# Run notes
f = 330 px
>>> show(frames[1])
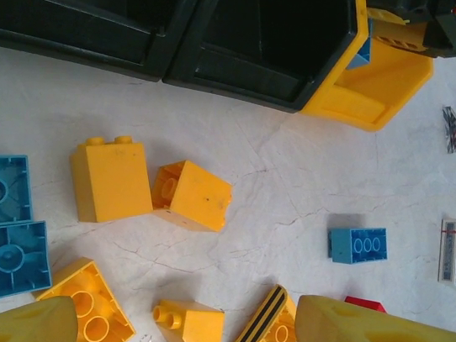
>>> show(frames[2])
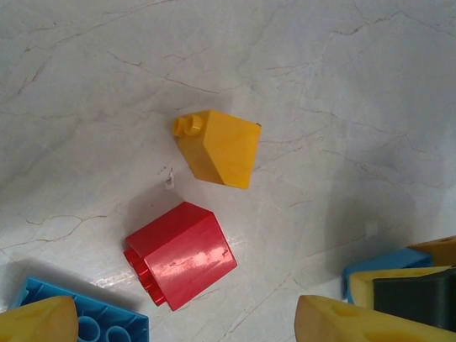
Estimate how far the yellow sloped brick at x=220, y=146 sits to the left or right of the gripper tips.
Right 1.6 cm.
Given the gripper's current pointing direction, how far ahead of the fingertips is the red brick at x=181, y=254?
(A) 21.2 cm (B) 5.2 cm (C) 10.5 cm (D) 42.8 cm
B
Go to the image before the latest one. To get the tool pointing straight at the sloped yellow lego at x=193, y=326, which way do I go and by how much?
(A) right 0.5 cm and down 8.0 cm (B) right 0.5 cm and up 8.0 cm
A
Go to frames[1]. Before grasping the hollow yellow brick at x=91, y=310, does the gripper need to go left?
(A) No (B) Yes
B
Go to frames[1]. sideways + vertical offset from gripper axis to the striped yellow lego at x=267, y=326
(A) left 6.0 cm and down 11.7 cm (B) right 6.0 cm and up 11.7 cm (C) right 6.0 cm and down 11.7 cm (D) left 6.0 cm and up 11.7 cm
C
